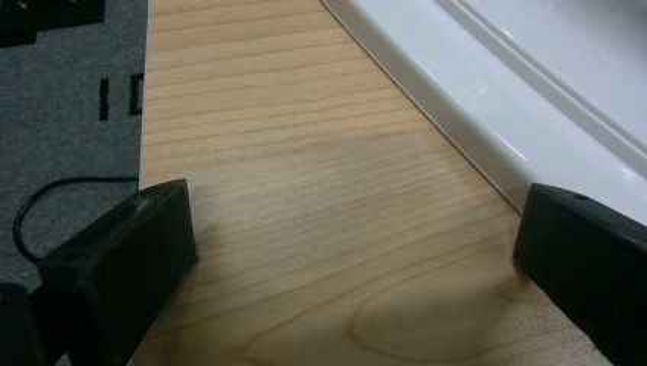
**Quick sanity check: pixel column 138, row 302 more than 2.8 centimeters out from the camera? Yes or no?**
Yes

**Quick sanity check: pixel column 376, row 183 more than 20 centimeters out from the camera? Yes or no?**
No

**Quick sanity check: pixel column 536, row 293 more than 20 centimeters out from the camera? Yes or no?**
No

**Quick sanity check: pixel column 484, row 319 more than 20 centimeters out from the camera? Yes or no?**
No

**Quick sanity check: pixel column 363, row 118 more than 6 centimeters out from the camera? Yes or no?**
Yes

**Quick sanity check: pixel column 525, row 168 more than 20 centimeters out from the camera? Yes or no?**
No

